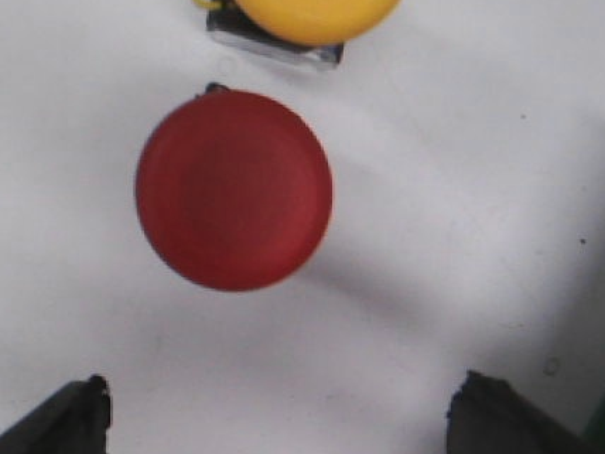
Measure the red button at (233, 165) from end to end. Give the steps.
True span ~ 3.8 cm
Opposite edges: (233, 91), (233, 289)
Span in the image = 289 - 91 = 198 px
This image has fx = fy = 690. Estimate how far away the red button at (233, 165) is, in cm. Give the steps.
Distance = focal length * true span / span in the image = 690 * 3.8 / 198 = 13.2 cm
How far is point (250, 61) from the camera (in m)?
0.204
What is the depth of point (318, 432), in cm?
22.7
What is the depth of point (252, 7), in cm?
13.1
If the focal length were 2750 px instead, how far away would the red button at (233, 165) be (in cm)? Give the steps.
Distance = focal length * true span / span in the image = 2750 * 3.8 / 198 = 52.8 cm
